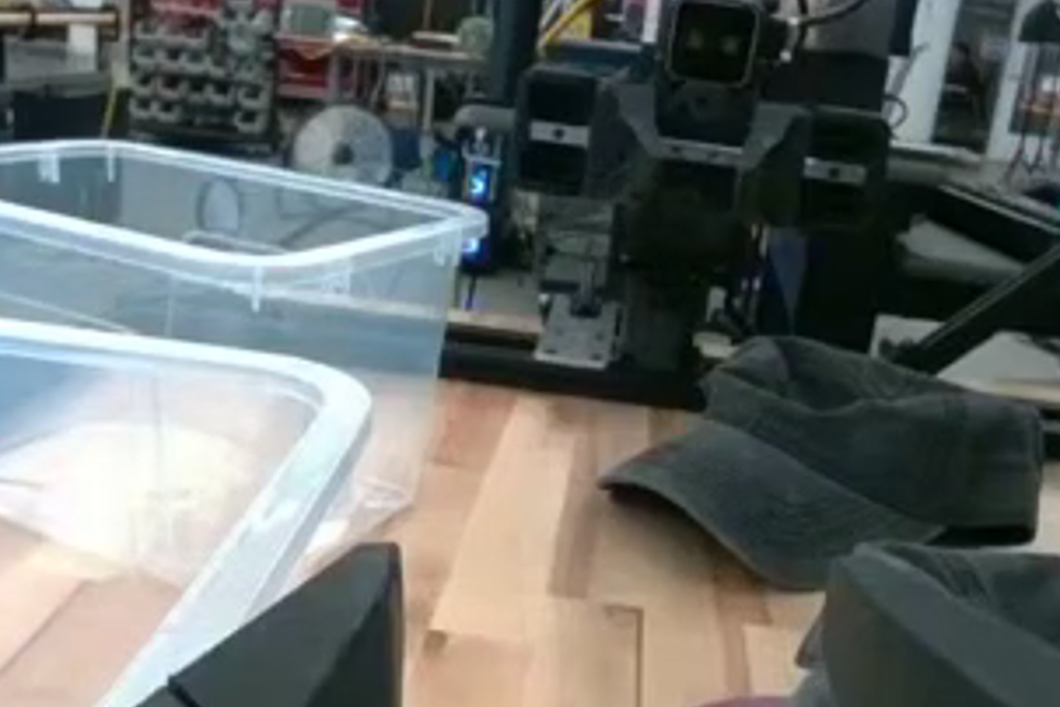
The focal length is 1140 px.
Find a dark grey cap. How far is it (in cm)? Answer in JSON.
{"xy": [841, 456], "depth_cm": 58.4}
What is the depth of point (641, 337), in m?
0.763
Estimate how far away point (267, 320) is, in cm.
41.4
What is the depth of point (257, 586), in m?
0.198
